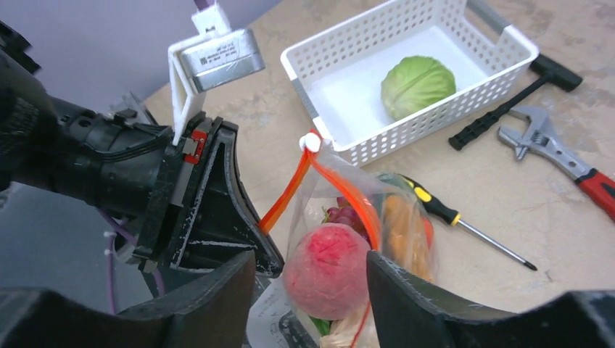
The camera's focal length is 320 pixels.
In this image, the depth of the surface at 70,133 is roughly 0.181 metres.
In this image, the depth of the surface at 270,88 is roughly 0.574 metres.
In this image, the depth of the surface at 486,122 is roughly 0.446 metres.
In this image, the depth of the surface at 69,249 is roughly 0.498 metres.
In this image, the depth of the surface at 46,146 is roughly 0.169 metres.
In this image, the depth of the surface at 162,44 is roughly 0.617 metres.
